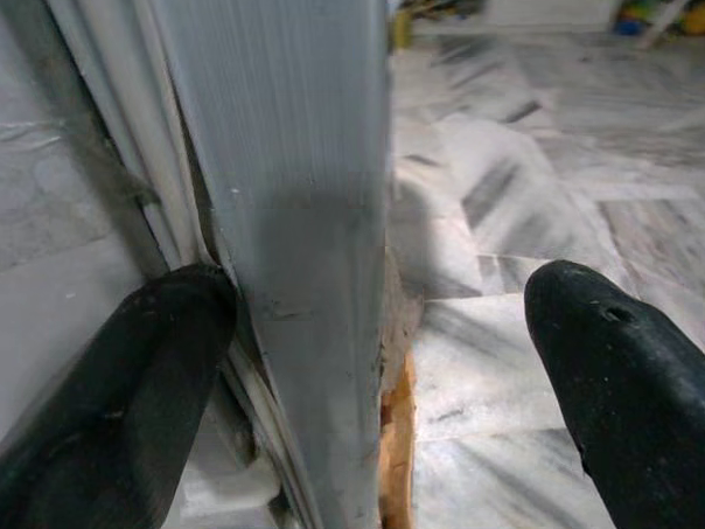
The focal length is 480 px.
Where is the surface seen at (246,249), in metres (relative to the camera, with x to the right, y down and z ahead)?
(-0.020, -0.003, 0.090)

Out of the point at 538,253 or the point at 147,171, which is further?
the point at 538,253

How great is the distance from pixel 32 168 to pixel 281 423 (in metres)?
0.10

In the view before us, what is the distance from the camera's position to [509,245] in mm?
1137

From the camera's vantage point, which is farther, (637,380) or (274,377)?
(274,377)

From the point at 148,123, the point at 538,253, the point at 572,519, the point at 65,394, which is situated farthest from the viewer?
the point at 538,253

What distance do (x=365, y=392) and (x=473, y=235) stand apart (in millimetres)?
1066

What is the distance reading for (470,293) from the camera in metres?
1.04

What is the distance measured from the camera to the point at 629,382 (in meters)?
0.07

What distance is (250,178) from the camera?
79 millimetres

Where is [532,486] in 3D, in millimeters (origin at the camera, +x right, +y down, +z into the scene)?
(301, 371, 793)

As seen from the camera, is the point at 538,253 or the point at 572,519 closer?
the point at 572,519

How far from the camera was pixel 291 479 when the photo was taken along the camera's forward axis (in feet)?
0.55

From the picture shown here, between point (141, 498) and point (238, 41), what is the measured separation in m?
0.07

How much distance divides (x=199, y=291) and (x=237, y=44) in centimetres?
4.2

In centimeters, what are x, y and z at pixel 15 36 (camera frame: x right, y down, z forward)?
(-4.6, -3.1, 6.5)

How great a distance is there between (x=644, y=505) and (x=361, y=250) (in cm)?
6.3

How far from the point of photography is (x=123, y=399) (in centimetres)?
6.1

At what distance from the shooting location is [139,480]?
0.06m

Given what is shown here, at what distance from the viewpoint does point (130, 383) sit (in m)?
0.06

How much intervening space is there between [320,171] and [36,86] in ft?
0.14

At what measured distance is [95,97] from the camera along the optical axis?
3.01 inches

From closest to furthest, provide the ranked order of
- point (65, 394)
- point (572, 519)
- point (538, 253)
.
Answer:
1. point (65, 394)
2. point (572, 519)
3. point (538, 253)
